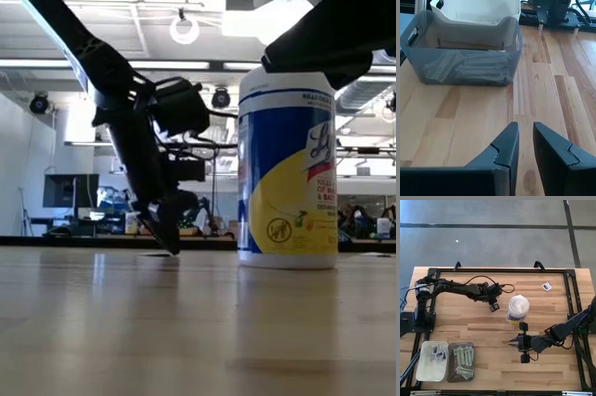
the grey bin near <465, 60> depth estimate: 297mm
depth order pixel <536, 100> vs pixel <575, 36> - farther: pixel <575, 36>
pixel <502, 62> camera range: 302mm
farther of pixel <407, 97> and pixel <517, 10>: pixel <517, 10>
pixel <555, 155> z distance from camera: 67mm
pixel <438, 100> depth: 308mm
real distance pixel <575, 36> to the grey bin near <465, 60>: 357mm
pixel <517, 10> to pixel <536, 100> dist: 229mm
